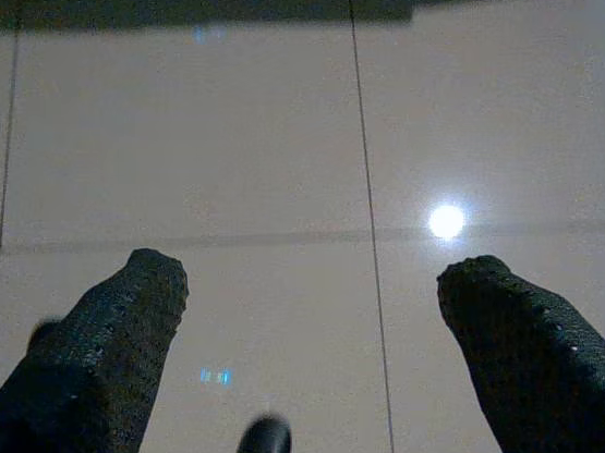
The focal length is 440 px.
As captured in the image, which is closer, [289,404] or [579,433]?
[579,433]

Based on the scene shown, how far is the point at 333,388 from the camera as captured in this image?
2.043ft

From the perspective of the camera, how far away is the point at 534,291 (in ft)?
0.26

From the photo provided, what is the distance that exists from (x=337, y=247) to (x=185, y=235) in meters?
0.23

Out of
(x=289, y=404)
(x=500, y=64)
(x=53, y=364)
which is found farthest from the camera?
(x=500, y=64)

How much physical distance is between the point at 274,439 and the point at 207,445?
9.0 centimetres

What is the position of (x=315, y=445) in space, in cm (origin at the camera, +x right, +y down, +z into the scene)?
(1.7, 30.1, 59.8)

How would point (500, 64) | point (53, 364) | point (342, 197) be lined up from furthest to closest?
point (500, 64) > point (342, 197) > point (53, 364)

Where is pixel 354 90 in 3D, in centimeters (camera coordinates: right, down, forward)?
(8.7, -23.1, 75.1)

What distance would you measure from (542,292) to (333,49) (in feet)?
2.50

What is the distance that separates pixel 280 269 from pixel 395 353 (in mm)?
209

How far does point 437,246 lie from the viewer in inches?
27.37

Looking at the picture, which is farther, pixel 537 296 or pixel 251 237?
pixel 251 237

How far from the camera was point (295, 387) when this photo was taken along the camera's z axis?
24.19 inches

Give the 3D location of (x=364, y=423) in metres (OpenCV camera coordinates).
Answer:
(0.086, 0.276, 0.614)

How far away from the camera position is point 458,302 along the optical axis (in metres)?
0.10

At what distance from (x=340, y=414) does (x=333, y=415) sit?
11 mm

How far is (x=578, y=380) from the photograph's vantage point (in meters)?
0.06

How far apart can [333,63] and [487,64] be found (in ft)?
0.95

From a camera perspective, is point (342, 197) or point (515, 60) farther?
point (515, 60)

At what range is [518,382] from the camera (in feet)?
0.25

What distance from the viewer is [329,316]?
651 millimetres

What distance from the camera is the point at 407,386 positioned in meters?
0.64
